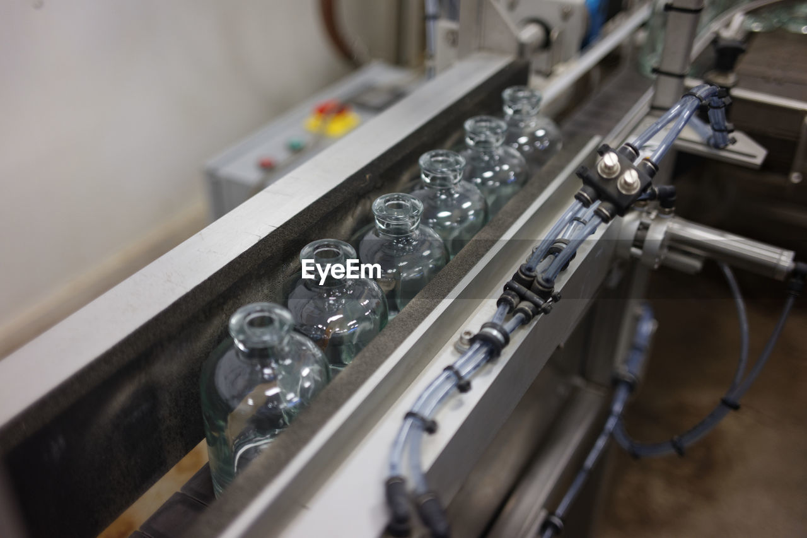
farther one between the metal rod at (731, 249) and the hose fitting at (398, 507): The metal rod.
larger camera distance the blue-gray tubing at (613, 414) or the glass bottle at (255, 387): The blue-gray tubing.
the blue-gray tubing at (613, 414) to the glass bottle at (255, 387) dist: 65.5 cm.
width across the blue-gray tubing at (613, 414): 1.3 cm.
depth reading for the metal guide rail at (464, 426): 73.4 cm.
